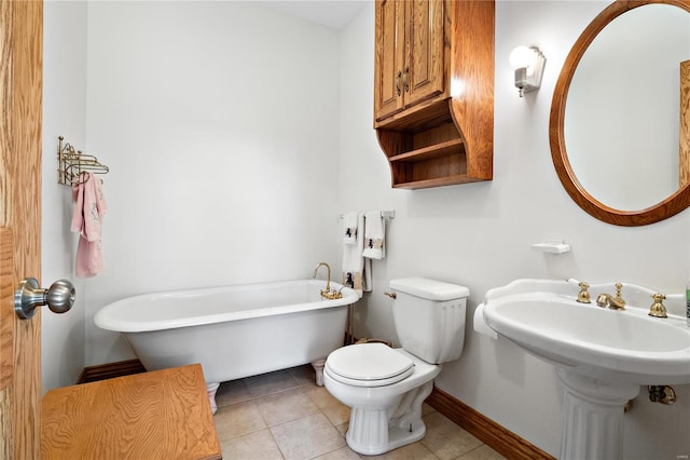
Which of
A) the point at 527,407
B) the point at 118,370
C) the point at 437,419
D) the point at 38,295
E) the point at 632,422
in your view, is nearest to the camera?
the point at 38,295

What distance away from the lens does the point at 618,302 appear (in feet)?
3.90

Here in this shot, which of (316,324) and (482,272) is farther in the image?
(316,324)

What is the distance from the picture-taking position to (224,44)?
275 cm

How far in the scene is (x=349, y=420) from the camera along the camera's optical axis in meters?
1.87

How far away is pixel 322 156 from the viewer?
318cm

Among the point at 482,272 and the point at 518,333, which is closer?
the point at 518,333

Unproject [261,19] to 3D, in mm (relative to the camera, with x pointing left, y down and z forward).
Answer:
(714, -1793, 2883)

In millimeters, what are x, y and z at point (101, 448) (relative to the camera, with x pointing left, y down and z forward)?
(813, 730, 1128)

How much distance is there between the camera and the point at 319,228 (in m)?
3.17

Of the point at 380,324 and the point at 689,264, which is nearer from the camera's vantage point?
the point at 689,264

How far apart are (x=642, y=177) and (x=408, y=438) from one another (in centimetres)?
158

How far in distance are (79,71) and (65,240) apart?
1078 mm

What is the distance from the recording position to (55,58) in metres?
1.70

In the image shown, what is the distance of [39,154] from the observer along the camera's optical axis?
620 millimetres

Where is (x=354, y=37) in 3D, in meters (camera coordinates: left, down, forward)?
(-0.08, -1.71, 3.00)

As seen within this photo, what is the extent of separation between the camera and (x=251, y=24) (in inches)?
112

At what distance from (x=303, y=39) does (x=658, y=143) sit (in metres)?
2.78

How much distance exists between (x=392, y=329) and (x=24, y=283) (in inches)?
88.4

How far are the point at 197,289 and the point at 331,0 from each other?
2.56 meters

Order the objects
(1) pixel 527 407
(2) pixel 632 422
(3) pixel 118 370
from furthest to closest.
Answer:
(3) pixel 118 370, (1) pixel 527 407, (2) pixel 632 422

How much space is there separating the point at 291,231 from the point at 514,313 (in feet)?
6.83

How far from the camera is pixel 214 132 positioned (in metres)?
2.72
